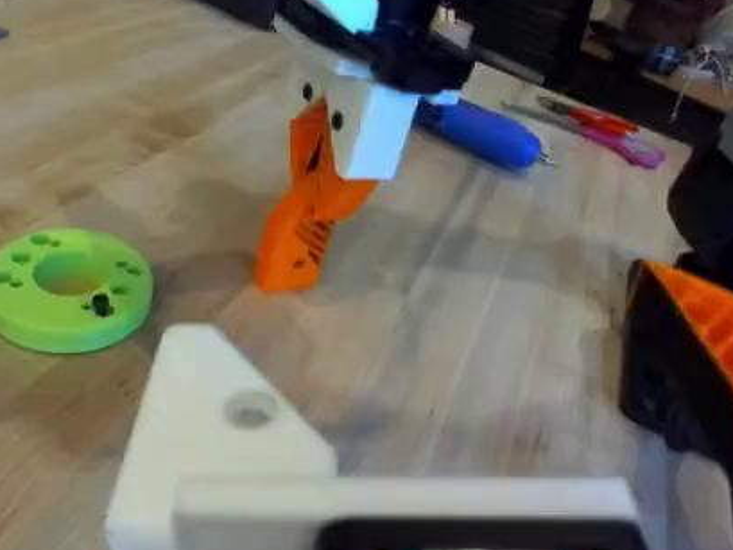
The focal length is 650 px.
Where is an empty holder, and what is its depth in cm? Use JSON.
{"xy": [223, 438], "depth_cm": 11.0}
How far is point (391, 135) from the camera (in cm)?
34.3
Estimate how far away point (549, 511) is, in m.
0.086
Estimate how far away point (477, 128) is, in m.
0.649
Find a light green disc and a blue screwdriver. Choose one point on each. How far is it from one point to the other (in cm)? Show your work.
Light green disc: at (67, 289), depth ≈ 37.6 cm
Blue screwdriver: at (482, 129), depth ≈ 64.7 cm
Gap across the image ≈ 33.3 cm
Depth gap = 64.7 - 37.6 = 27.1 cm
Total distance = sqrt(gap across the image^2 + depth gap^2) = sqrt(33.3^2 + 27.1^2) = 42.9 cm
